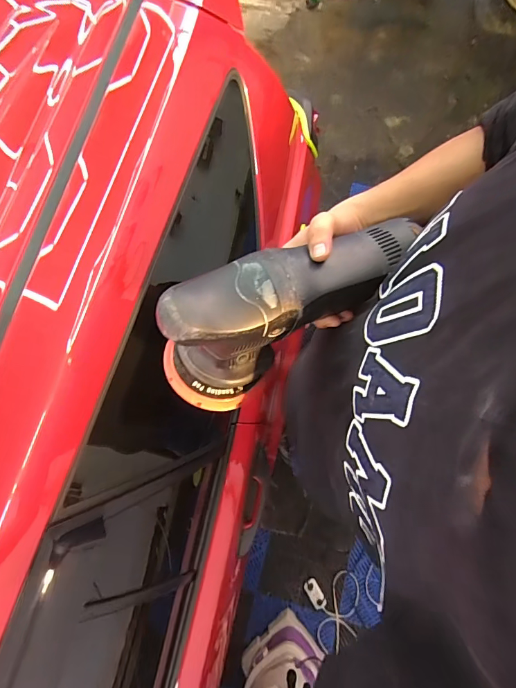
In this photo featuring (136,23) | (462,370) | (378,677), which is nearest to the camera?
(462,370)

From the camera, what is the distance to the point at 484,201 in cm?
25.7

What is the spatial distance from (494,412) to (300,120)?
1213 mm

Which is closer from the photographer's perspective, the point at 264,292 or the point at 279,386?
the point at 264,292

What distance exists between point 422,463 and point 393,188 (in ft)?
1.08

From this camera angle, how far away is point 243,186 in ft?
8.97

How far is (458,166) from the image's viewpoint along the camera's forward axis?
41.1 centimetres

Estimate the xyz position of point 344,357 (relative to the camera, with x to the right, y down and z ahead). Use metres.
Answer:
(0.086, 0.013, 0.381)

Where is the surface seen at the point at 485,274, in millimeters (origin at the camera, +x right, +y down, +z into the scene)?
(138, -43, 230)

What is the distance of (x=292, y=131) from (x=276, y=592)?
2.04 metres

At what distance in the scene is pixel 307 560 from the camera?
196.8 centimetres

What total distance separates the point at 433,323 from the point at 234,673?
7.638 ft

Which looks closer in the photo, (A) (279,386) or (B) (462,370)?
(B) (462,370)

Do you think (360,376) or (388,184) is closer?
(360,376)

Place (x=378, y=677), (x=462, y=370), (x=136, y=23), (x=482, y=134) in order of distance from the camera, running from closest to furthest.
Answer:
(x=462, y=370), (x=378, y=677), (x=482, y=134), (x=136, y=23)

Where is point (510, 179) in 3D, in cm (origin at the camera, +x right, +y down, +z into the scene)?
(16.5, -10.8, 24.6)

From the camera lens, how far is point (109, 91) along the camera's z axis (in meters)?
2.21

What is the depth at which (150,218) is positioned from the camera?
1.99 m

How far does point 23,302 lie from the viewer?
1881 mm

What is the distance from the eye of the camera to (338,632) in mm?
1839

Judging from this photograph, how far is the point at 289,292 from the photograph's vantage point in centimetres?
34.1

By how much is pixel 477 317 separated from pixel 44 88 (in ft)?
9.08

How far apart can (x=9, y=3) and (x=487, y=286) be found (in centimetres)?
250.5
